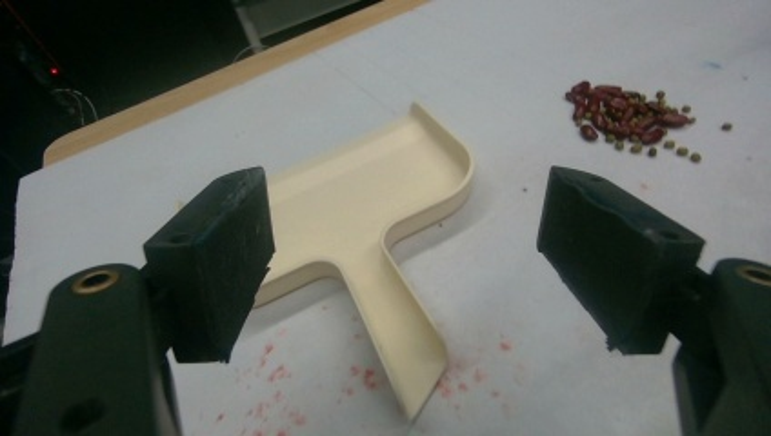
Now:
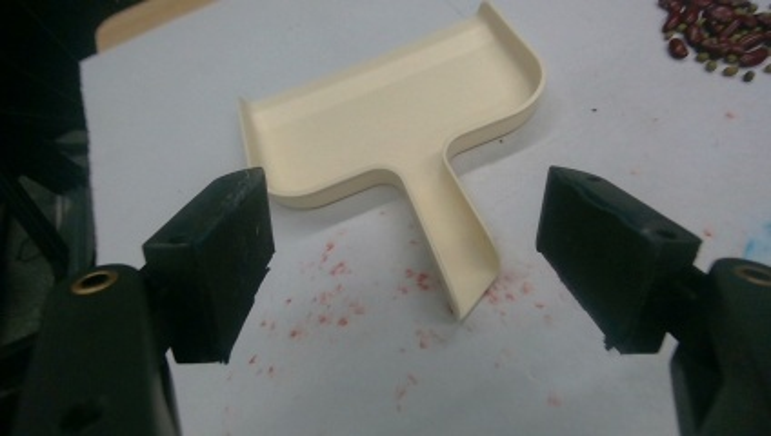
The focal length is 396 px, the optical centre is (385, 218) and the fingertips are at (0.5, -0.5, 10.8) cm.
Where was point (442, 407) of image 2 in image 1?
out of view
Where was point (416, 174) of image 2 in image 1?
[356, 264]
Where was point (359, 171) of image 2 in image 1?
[297, 265]
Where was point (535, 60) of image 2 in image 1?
[463, 148]
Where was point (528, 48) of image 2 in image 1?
[455, 138]
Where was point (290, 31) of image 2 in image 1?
[235, 138]
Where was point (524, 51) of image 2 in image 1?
[452, 141]
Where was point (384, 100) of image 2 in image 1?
[323, 195]
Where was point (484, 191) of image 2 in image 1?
[426, 276]
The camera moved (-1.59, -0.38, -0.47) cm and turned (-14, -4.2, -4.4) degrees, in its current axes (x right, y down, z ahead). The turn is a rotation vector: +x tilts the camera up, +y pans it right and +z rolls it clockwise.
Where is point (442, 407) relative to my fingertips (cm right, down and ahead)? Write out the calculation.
Same point in image 1: out of view, so can't triangulate
Estimated depth: about 16.4 cm
Right of the camera = (x - centre x) * depth / focal length = (442 - 385) * 16.4 / 396 = 2.4 cm
Down from the camera = (y - centre y) * depth / focal length = (407 - 218) * 16.4 / 396 = 7.8 cm
From the fingertips = (right, down, depth) - fingertips = (2.4, 7.8, 16.4) - (0.5, -0.5, 10.8) = (1.9, 8.3, 5.6) cm
Is that point where the fingertips would close? no
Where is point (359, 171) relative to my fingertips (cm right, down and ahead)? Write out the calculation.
Same point in image 1: (297, 265)
Lens distortion: small
With the camera's turn undone = (297, 265) rotated by (14, 4.2, 4.4) degrees = (327, 162)
Shift in x = 327 - 359 = -32 px
Pixels from centre = 327 - 385 = -58 px
Depth = (focal length * move right - pixels from centre * move ahead) / shift = (396 * (-1.59) - (-58) * (-0.47)) / (-32) = (-629.64 - 27.26) / (-32) = -656.9 / (-32) = 20.5 cm
Right of the camera = (x - centre x) * depth / focal length = (359 - 385) * 20.5 / 396 = -1.3 cm
Down from the camera = (y - centre y) * depth / focal length = (171 - 218) * 20.5 / 396 = -2.4 cm
From the fingertips = (right, down, depth) - fingertips = (-1.3, -2.4, 20.5) - (0.5, -0.5, 10.8) = (-1.8, -1.9, 9.7) cm
Is that point where the fingertips would close? no
